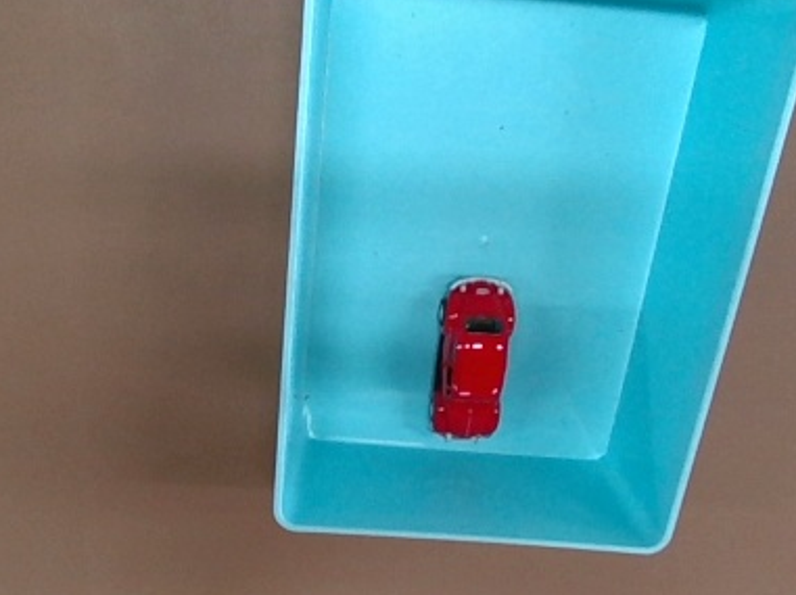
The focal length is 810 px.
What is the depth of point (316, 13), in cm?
40.1
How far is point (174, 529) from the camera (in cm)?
59.8
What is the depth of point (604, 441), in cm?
57.2
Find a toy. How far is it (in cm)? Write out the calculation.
Location: (477, 314)
Opposite edges: (467, 436), (480, 278)
Size in pixels = √((480 - 467)² + (436 - 278)²) = 159 px
Real size ≈ 10.4 cm
Distance from the camera = focal length × real size / size in pixels = 810 × 10.4 / 159 = 53.0 cm
